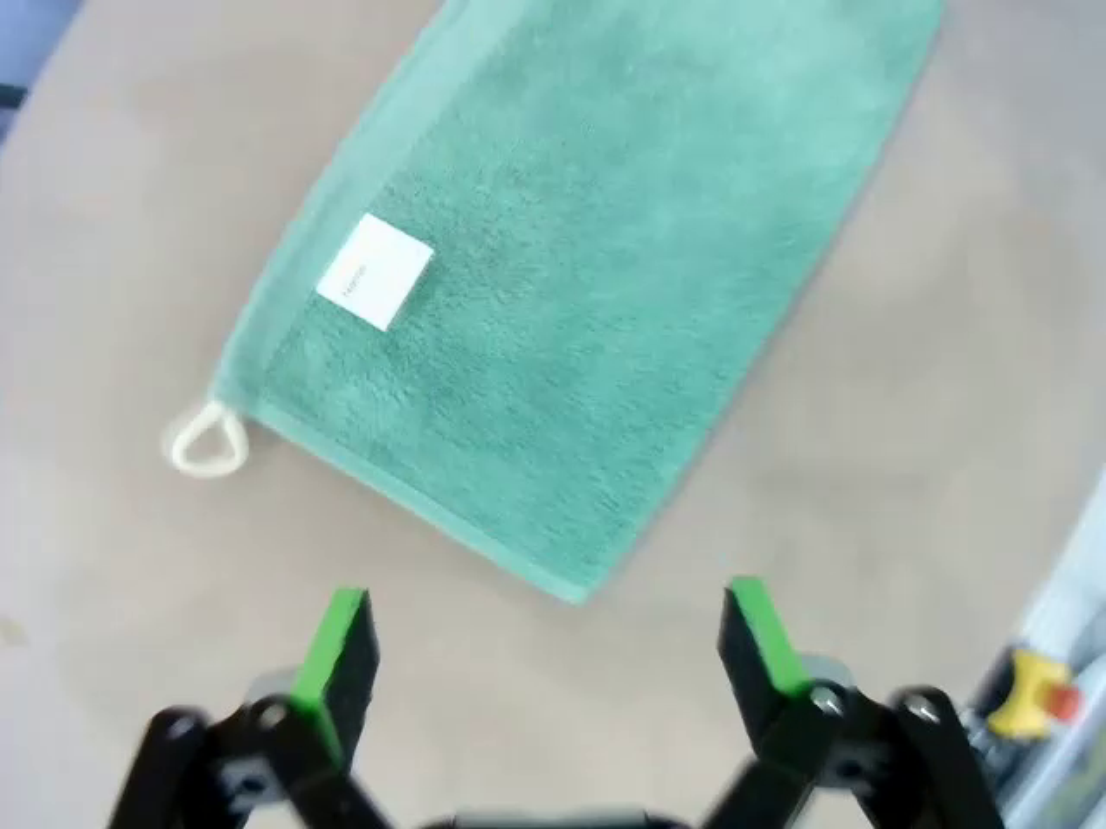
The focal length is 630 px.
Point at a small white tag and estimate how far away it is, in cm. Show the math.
Position in the image: (374, 275)
Edge pixels: (349, 311), (399, 231)
Size in pixels = sqrt((399 - 349)^2 + (311 - 231)^2) = 94 px
True size: about 3.3 cm
Depth = focal length * true size / size in pixels = 630 * 3.3 / 94 = 22.1 cm
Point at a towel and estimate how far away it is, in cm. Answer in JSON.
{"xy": [590, 277], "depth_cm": 22.0}
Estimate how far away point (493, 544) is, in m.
0.23
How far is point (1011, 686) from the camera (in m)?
0.45
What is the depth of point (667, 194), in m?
0.22
